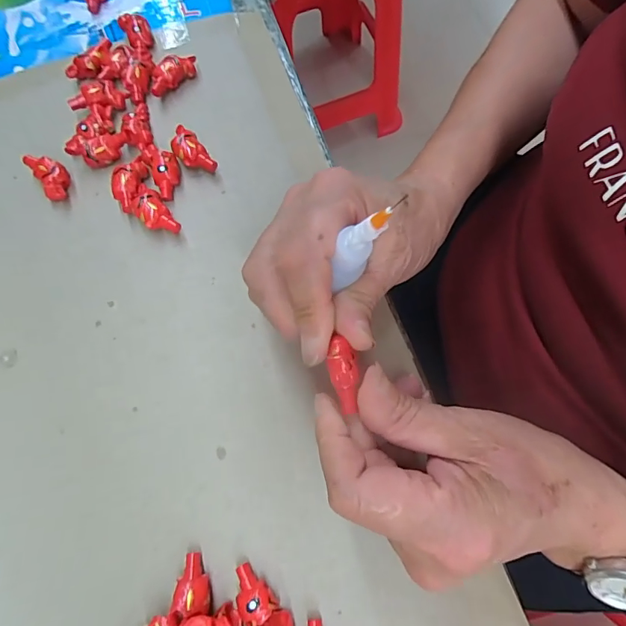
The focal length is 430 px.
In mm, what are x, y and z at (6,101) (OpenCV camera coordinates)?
(-217, -149, 304)

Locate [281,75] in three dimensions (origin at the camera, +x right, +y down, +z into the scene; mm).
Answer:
(-23, -173, 313)

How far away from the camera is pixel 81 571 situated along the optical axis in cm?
21.2

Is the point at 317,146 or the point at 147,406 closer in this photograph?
the point at 147,406

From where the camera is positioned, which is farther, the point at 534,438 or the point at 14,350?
the point at 14,350

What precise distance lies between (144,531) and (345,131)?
3.529 ft

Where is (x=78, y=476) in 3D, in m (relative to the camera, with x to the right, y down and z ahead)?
(-0.123, 0.086, 0.225)

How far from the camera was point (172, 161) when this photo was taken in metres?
0.27

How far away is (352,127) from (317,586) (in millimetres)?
1084

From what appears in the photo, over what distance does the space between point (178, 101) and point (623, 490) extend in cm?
33.3

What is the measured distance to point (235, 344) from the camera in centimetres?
24.4

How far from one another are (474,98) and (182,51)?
0.21 meters

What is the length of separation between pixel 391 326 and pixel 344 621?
0.495 feet

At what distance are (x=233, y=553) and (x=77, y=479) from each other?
9.1 centimetres

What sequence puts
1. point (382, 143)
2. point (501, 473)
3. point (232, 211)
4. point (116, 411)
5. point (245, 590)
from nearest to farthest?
point (501, 473), point (245, 590), point (116, 411), point (232, 211), point (382, 143)

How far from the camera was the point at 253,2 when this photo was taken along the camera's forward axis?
1.095 ft

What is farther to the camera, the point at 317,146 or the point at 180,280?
the point at 317,146

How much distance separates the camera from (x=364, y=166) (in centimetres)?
120.7

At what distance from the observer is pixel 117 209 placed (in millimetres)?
269

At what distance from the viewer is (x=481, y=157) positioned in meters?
0.25

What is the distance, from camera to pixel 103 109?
28.2 centimetres

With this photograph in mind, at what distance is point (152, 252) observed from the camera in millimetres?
260

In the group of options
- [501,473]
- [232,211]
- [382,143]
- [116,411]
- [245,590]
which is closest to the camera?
[501,473]
